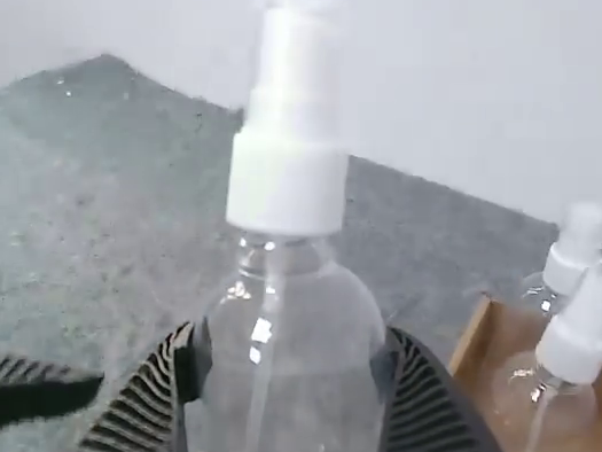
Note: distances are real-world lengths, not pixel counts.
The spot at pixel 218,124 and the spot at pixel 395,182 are 8.0 inches apart.
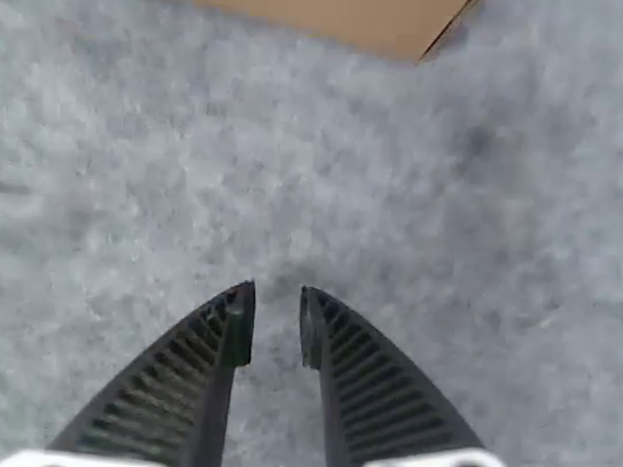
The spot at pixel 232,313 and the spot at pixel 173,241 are 1.8 inches apart.
